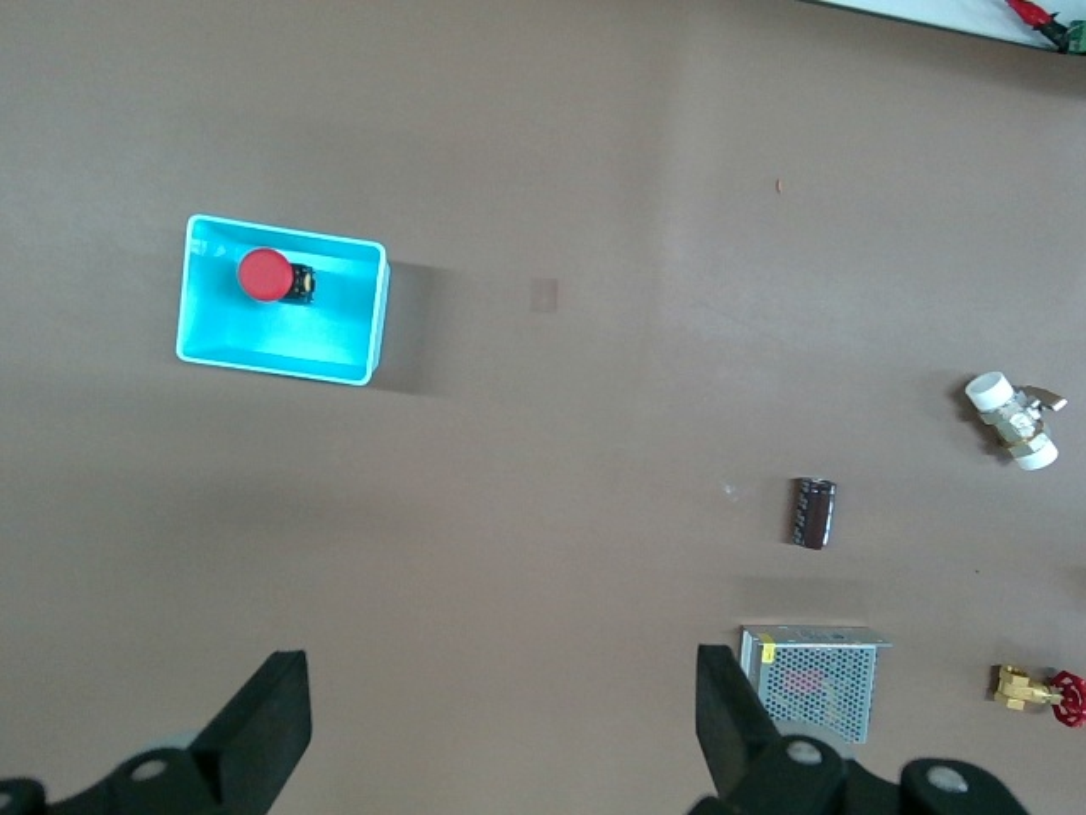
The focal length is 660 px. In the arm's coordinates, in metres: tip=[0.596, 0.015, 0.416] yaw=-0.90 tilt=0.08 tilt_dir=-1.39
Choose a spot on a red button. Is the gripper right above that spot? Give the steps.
Red button: at (265, 275)
Where the gripper would land: (503, 426)
Gap right in the picture ≈ -0.169 m
Gap up in the picture ≈ 0.128 m
Picture right, in the arm's axes = (cos(yaw), sin(yaw)) = (cos(-0.90), sin(-0.90)) = (0.622, -0.783)
Picture up, in the arm's axes = (-sin(yaw), cos(yaw)) = (0.783, 0.622)
Move = gap right × picture right + gap up × picture up = -0.169 × (0.622, -0.783) + 0.128 × (0.783, 0.622) = (-0.005, 0.212) m
Target = tip + move = (0.596, 0.015) + (-0.005, 0.212) = (0.591, 0.227) m
Distance to move = √((-0.005)² + 0.212²) = 0.212 m
Lined up (within 0.02 m)? 0.212 ≥ 0.02, so no
